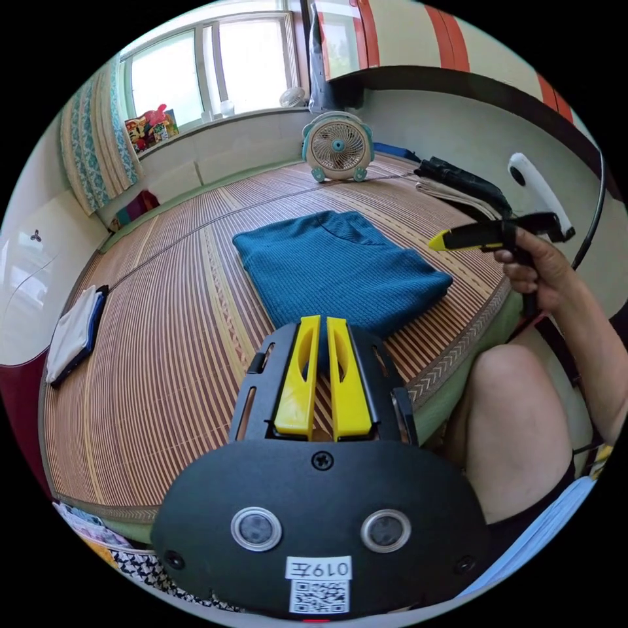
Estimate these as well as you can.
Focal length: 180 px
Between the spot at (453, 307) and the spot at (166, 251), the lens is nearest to the spot at (453, 307).
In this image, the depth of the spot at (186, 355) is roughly 307 millimetres.
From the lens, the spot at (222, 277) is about 427 millimetres away.
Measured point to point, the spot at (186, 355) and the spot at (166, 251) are 577 millimetres apart.
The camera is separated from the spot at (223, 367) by 298 millimetres.
